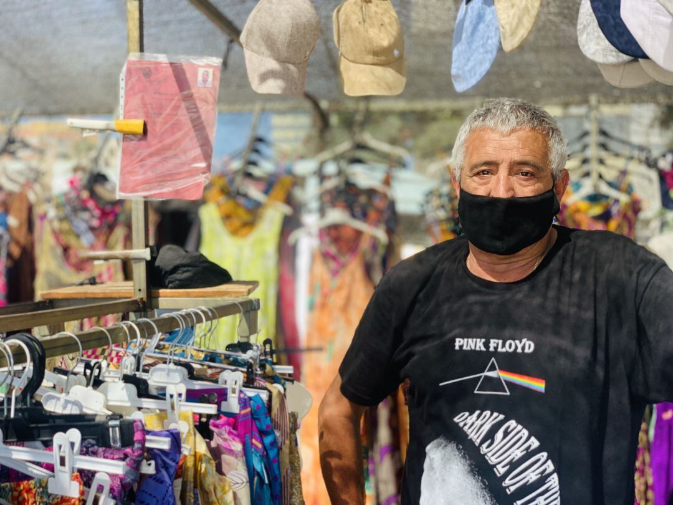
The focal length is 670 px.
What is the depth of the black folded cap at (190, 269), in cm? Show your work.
Endpoints: (147, 276), (231, 276)
True span ≈ 26.0 cm
Span in the image = 231 − 147 = 84 px
Distance = focal length × true span / span in the image = 670 × 26.0 / 84 = 207.4 cm
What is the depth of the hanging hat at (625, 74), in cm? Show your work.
Endpoints: (597, 64), (653, 80)
True span ≈ 14.7 cm
Span in the image = √((653 − 597)² + (80 − 64)²) = 58 px
Distance = focal length × true span / span in the image = 670 × 14.7 / 58 = 169.8 cm
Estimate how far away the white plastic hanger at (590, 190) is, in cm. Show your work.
Endpoints: (564, 196), (630, 197)
True span ≈ 35.3 cm
Span in the image = √((630 − 564)² + (197 − 196)²) = 66 px
Distance = focal length × true span / span in the image = 670 × 35.3 / 66 = 358.3 cm
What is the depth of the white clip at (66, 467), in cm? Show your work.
Endpoints: (70, 429), (68, 497)
True span ≈ 11.0 cm
Span in the image = √((70 − 68)² + (497 − 429)²) = 68 px
Distance = focal length × true span / span in the image = 670 × 11.0 / 68 = 108.4 cm
